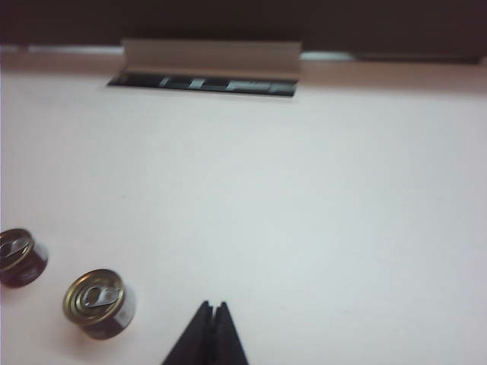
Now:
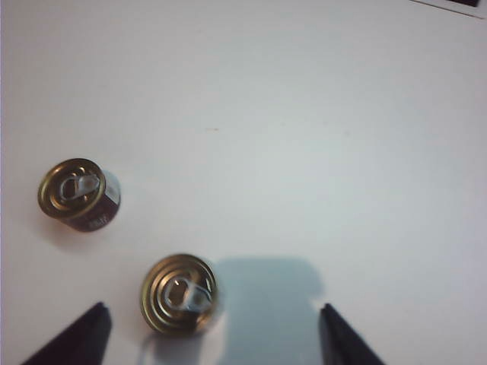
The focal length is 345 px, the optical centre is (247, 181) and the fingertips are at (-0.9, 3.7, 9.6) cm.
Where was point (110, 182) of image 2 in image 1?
[39, 244]
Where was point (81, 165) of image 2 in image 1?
[16, 234]
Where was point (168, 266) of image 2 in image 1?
[86, 280]
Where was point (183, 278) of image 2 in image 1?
[97, 286]
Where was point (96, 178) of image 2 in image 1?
[26, 239]
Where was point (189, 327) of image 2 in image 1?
[100, 316]
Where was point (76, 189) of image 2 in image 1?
[10, 249]
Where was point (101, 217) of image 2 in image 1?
[32, 271]
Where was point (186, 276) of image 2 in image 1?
[100, 284]
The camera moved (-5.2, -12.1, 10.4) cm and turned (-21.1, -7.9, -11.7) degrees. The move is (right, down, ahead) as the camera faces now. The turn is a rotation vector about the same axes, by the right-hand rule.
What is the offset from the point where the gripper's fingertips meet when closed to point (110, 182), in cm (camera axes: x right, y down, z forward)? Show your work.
Match in image 1: (39, 244)
Lens distortion: small
Without the rotation = (39, 244) rotated by (21.1, 7.9, 11.7) degrees = (100, 79)
Shift in y = 79 - 182 = -103 px
Pixels from centre = 79 - 181 = -102 px
Depth = (focal length * move down - pixels from centre * move ahead) / shift = (345 * (-12.1) - (-102) * 10.4) / (-103) = (-4174.5 - (-1060.8)) / (-103) = -3113.7 / (-103) = 30.2 cm
Right of the camera = (x - centre x) * depth / focal length = (110 - 247) * 30.2 / 345 = -12.0 cm
Down from the camera = (y - centre y) * depth / focal length = (182 - 181) * 30.2 / 345 = 0.1 cm
Offset = (right, down, depth) - fingertips = (-12.0, 0.1, 30.2) - (-0.9, 3.7, 9.6) = (-11.1, -3.6, 20.6) cm
Between the fingers? no
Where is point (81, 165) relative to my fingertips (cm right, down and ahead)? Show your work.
Match in image 1: (16, 234)
Lens distortion: small
Without the rotation = (16, 234) rotated by (21.1, 7.9, 11.7) degrees = (80, 65)
Shift in y = 65 - 165 = -100 px
Pixels from centre = 65 - 181 = -116 px
Depth = (focal length * move down - pixels from centre * move ahead) / shift = (345 * (-12.1) - (-116) * 10.4) / (-100) = (-4174.5 - (-1206.4)) / (-100) = -2968.1 / (-100) = 29.7 cm
Right of the camera = (x - centre x) * depth / focal length = (81 - 247) * 29.7 / 345 = -14.3 cm
Down from the camera = (y - centre y) * depth / focal length = (165 - 181) * 29.7 / 345 = -1.4 cm
Offset = (right, down, depth) - fingertips = (-14.3, -1.4, 29.7) - (-0.9, 3.7, 9.6) = (-13.4, -5.1, 20.1) cm
Between the fingers? no
